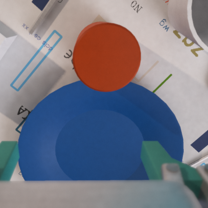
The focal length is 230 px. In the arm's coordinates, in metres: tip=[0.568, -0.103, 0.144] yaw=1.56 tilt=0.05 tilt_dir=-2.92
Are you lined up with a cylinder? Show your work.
Cylinder: at (106, 56)
Going straight down, the gripper lands at: (82, 75)
Error right in the picture ≈ 0.019 m
Error up in the picture ≈ 0.032 m
Picture right, in the arm's axes = (cos(yaw), sin(yaw)) = (cos(1.56), sin(1.56)) = (0.011, 1.000)
Picture up, in the arm's axes = (-sin(yaw), cos(yaw)) = (-1.000, 0.011)
Move = error right × picture right + error up × picture up = 0.019 × (0.011, 1.000) + 0.032 × (-1.000, 0.011) = (-0.032, 0.019) m
Target = tip + move = (0.568, -0.103) + (-0.032, 0.019) = (0.536, -0.084) m
Length of the move = √((-0.032)² + 0.019²) = 0.037 m
Lined up (within 0.02 m)? 0.037 ≥ 0.02, so no
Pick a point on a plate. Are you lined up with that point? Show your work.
Plate: at (95, 134)
Going straight down, the gripper lands at: (82, 75)
Error right in the picture ≈ 0.017 m
Error up in the picture ≈ -0.074 m
Picture right, in the arm's axes = (cos(yaw), sin(yaw)) = (cos(1.56), sin(1.56)) = (0.011, 1.000)
Picture up, in the arm's axes = (-sin(yaw), cos(yaw)) = (-1.000, 0.011)
Move = error right × picture right + error up × picture up = 0.017 × (0.011, 1.000) + (-0.074) × (-1.000, 0.011) = (0.074, 0.016) m
Target = tip + move = (0.568, -0.103) + (0.074, 0.016) = (0.642, -0.087) m
Length of the move = √(0.074² + 0.016²) = 0.076 m
Lined up (within 0.02 m)? 0.076 ≥ 0.02, so no
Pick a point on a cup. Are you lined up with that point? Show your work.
Cup: at (203, 22)
Going straight down, the gripper lands at: (82, 75)
Error right in the picture ≈ 0.124 m
Error up in the picture ≈ 0.057 m
Picture right, in the arm's axes = (cos(yaw), sin(yaw)) = (cos(1.56), sin(1.56)) = (0.011, 1.000)
Picture up, in the arm's axes = (-sin(yaw), cos(yaw)) = (-1.000, 0.011)
Move = error right × picture right + error up × picture up = 0.124 × (0.011, 1.000) + 0.057 × (-1.000, 0.011) = (-0.056, 0.125) m
Target = tip + move = (0.568, -0.103) + (-0.056, 0.125) = (0.512, 0.022) m
Length of the move = √((-0.056)² + 0.125²) = 0.137 m
Lined up (within 0.02 m)? 0.137 ≥ 0.02, so no
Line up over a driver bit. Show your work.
Driver bit: at (205, 157)
Going straight down, the gripper lands at: (82, 75)
Error right in the picture ≈ 0.158 m
Error up in the picture ≈ -0.106 m
Picture right, in the arm's axes = (cos(yaw), sin(yaw)) = (cos(1.56), sin(1.56)) = (0.011, 1.000)
Picture up, in the arm's axes = (-sin(yaw), cos(yaw)) = (-1.000, 0.011)
Move = error right × picture right + error up × picture up = 0.158 × (0.011, 1.000) + (-0.106) × (-1.000, 0.011) = (0.108, 0.157) m
Target = tip + move = (0.568, -0.103) + (0.108, 0.157) = (0.676, 0.054) m
Length of the move = √(0.108² + 0.157²) = 0.191 m
Already lined up (within 0.02 m)? 0.191 ≥ 0.02, so no
